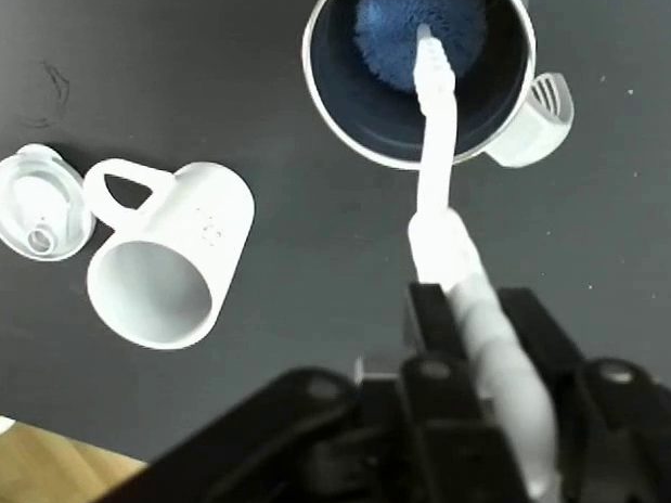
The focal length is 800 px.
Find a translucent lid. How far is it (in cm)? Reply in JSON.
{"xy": [39, 203], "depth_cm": 61.2}
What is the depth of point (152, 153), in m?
0.589
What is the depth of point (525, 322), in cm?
14.9
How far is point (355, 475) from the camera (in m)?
0.120
